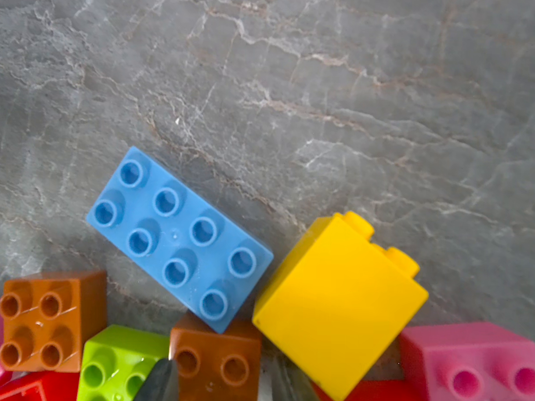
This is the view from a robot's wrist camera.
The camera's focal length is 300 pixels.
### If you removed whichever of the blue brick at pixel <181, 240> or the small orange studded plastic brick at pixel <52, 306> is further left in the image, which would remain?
the blue brick

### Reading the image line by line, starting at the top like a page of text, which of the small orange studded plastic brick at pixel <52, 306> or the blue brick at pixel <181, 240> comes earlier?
the blue brick

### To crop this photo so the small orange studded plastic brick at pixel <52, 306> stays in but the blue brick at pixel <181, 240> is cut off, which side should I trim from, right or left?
right

